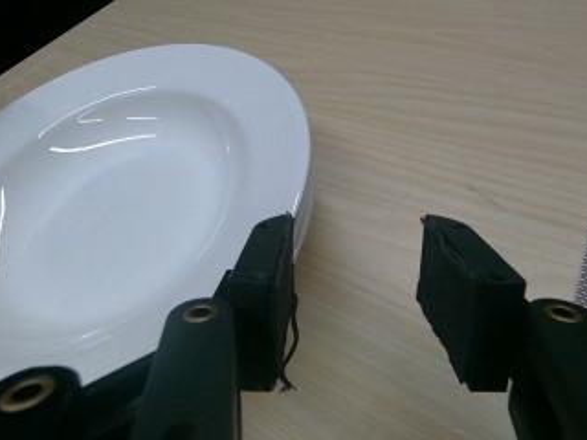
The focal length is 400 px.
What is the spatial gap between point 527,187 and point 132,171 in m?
0.213

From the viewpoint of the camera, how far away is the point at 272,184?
17.1cm

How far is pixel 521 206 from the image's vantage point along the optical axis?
0.182 metres

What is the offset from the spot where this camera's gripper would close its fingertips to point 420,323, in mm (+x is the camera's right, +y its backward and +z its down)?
(35, -50, 37)

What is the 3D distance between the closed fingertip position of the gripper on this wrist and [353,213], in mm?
95

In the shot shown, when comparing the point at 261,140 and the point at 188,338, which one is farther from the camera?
the point at 261,140

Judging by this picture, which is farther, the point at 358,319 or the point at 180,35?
the point at 180,35

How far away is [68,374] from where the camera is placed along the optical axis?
6.1 cm

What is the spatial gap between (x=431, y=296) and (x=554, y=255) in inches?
4.42

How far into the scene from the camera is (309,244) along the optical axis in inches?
7.85

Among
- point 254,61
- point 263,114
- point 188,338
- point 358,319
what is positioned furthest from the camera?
point 254,61

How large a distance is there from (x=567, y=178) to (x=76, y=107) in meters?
0.273

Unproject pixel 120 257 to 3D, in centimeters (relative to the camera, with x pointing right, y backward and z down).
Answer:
(-8.5, -20.5, 1.9)

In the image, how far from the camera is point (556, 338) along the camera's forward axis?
60mm

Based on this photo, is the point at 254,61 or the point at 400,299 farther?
the point at 254,61

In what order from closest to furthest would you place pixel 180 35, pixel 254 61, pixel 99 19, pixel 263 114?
1. pixel 263 114
2. pixel 254 61
3. pixel 180 35
4. pixel 99 19

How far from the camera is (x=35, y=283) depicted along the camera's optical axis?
20.6 centimetres

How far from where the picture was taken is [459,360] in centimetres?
7.5

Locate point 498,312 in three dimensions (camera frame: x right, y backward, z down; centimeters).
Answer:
(3.7, -6.9, 1.7)

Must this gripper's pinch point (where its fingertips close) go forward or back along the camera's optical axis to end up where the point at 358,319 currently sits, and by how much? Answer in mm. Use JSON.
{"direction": "forward", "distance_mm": 58}

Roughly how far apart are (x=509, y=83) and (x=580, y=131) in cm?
5.5

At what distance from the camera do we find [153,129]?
0.792ft

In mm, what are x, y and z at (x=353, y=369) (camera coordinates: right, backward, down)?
(24, -158, 60)

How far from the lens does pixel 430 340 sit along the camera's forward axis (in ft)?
0.514

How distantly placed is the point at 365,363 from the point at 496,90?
18.3 cm

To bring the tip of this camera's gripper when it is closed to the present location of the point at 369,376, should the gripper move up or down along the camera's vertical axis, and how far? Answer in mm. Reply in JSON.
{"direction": "down", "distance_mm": 55}

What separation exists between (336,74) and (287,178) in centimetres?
14.7
